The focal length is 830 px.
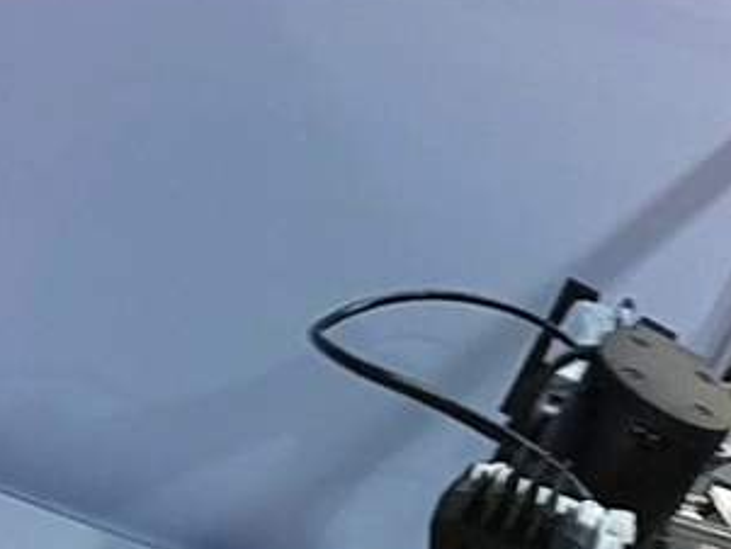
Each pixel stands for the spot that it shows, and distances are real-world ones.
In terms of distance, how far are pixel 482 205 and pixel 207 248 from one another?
26.3 cm

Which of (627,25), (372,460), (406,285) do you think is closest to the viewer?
(627,25)

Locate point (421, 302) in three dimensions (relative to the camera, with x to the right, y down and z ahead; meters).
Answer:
(0.054, 0.027, 0.800)

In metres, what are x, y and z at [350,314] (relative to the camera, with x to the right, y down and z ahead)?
(-0.014, 0.039, 0.796)

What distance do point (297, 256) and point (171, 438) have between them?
0.244 m

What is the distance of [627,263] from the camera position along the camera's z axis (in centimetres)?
79.5

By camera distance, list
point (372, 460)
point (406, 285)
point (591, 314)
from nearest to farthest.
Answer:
point (591, 314) < point (406, 285) < point (372, 460)

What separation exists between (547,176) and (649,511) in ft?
1.793

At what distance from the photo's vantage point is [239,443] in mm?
848

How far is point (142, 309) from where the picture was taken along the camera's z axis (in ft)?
2.610

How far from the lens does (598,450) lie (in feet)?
0.820

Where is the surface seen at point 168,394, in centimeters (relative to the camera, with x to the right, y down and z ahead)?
(-20.2, 12.3, 82.7)

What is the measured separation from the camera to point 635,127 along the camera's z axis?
750 millimetres

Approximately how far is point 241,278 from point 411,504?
0.314 metres

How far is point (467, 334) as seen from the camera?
0.812 metres

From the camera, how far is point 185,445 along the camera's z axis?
0.847 meters

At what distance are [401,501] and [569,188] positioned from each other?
380mm

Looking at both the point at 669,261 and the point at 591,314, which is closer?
the point at 591,314

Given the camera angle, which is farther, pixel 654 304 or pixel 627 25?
pixel 654 304

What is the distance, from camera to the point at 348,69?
0.728 meters

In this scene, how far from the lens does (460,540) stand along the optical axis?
175mm

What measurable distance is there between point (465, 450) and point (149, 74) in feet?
1.633

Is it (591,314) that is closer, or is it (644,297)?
(591,314)
